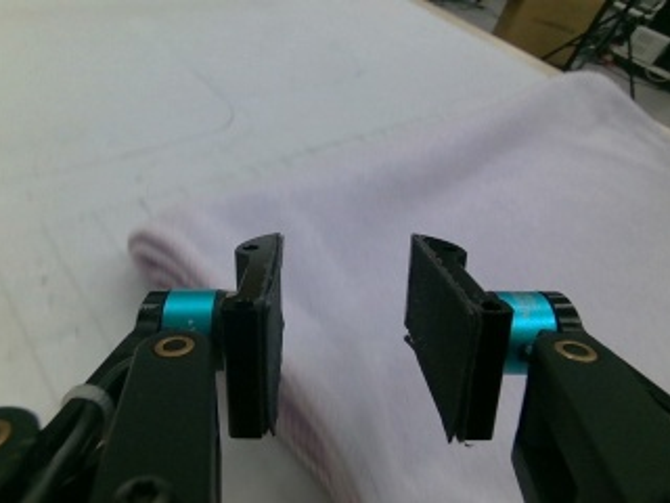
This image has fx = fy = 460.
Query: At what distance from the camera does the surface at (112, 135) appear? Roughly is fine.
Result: It's about 9 in away.
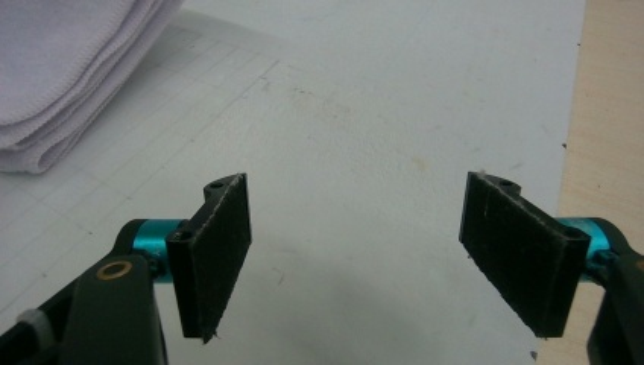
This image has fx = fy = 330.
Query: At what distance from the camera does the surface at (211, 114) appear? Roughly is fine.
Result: It's about 8 in away.
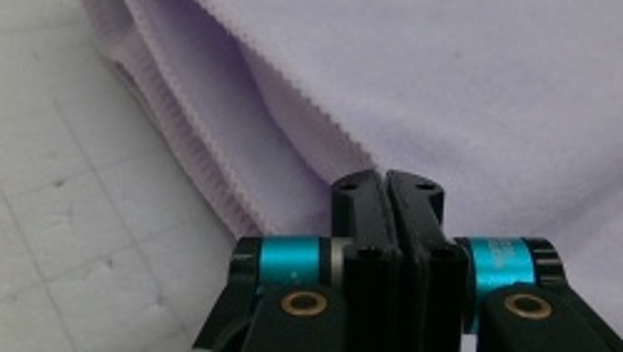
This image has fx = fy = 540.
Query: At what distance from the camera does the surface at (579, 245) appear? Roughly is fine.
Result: It's about 6 in away.
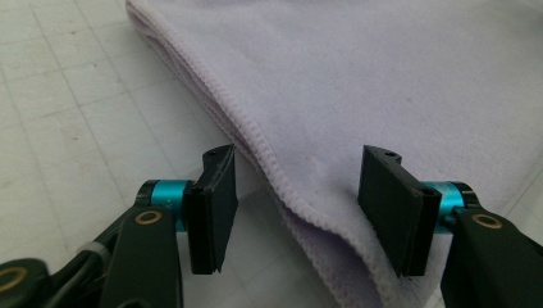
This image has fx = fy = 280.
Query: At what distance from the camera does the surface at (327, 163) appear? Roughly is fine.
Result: It's about 4 in away.
